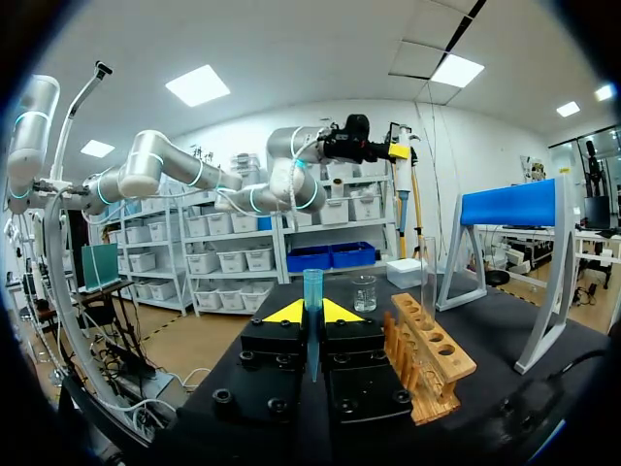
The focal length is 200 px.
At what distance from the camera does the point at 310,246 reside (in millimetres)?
2496

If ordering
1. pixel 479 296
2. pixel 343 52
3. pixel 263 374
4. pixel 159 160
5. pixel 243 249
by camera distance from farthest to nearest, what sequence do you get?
pixel 243 249, pixel 343 52, pixel 159 160, pixel 479 296, pixel 263 374

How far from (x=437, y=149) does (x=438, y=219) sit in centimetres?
99.2

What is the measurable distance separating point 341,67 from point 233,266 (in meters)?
2.46

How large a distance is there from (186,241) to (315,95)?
2398mm

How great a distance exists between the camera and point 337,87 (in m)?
2.12

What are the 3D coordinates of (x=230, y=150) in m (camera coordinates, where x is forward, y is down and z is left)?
(2.495, -1.050, 1.150)

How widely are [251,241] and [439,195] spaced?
251.7 cm

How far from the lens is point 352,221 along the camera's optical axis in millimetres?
1912

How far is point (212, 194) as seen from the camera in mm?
2026

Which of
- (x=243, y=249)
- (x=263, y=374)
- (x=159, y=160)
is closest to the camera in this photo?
(x=263, y=374)

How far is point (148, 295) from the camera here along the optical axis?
85.75 inches

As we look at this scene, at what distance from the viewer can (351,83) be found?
203.4 cm

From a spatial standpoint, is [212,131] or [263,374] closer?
[263,374]

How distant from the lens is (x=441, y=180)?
2.36m

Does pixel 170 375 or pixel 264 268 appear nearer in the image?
pixel 170 375

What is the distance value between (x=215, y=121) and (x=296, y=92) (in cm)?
127.4

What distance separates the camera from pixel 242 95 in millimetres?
2017

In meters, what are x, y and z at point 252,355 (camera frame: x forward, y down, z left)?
(0.069, 0.052, 0.025)

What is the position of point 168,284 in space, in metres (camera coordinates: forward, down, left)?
(2.300, 0.818, 2.093)

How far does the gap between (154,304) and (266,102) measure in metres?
3.19

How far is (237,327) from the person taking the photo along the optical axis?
1.81 m

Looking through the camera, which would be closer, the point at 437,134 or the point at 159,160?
the point at 159,160
